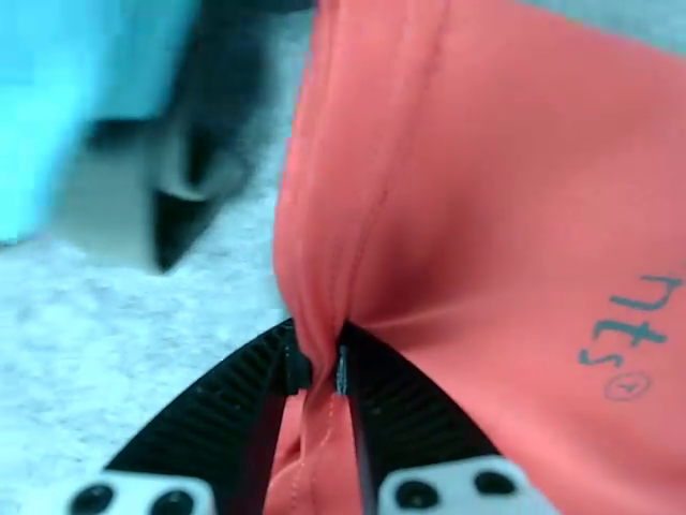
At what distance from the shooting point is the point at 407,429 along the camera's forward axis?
8.7cm

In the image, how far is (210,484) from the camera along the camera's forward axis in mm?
76

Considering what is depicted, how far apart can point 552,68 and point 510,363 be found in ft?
0.233

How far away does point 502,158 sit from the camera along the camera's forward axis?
10.5cm

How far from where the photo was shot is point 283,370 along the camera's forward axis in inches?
4.35

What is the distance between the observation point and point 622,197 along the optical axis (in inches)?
4.18

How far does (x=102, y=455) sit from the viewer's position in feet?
0.443

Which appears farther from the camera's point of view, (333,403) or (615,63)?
(333,403)

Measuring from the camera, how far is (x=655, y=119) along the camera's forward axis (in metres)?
0.098

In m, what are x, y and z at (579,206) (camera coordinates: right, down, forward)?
(0.055, -0.010, 0.108)

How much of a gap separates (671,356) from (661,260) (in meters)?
0.027

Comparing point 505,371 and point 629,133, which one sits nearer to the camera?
point 629,133

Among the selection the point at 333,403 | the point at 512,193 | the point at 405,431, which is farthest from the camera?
the point at 333,403

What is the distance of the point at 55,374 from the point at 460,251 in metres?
0.102

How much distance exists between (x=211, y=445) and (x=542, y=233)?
8.3 centimetres

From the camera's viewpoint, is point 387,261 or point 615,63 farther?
point 387,261

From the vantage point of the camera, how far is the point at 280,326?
11.5 cm

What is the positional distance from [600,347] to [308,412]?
76 millimetres

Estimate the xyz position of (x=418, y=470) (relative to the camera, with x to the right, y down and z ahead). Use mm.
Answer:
(14, 34, 76)

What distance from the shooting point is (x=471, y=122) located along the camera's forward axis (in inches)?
4.02

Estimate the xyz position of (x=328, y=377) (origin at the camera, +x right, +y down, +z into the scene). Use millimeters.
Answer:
(0, 32, 126)

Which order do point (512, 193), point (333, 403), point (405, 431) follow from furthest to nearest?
point (333, 403), point (512, 193), point (405, 431)
